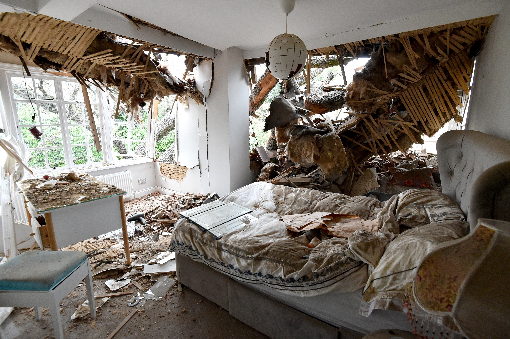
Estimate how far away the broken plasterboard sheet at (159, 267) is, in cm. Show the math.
Opposite edges: (143, 269), (175, 265)
Physical size ≈ 37.0 cm
Size in the image = √((175 - 143)² + (269 - 265)²) = 32 px
Focal length ≈ 230 px
Distance = focal length × physical size / size in the image = 230 × 37.0 / 32 = 265.9 cm
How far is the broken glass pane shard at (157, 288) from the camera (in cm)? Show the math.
Opposite edges: (166, 276), (146, 299)
Physical size ≈ 31.0 cm
Size in the image = √((166 - 146)² + (299 - 276)²) = 30 px
Distance = focal length × physical size / size in the image = 230 × 31.0 / 30 = 237.7 cm
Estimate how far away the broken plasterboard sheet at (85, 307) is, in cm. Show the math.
Opposite edges: (70, 318), (109, 297)
Physical size ≈ 39.4 cm
Size in the image = √((109 - 70)² + (318 - 297)²) = 44 px
Distance = focal length × physical size / size in the image = 230 × 39.4 / 44 = 206.0 cm
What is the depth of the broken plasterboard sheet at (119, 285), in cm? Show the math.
Opposite edges: (104, 282), (130, 281)
Physical size ≈ 26.7 cm
Size in the image = √((130 - 104)² + (282 - 281)²) = 26 px
Distance = focal length × physical size / size in the image = 230 × 26.7 / 26 = 236.2 cm
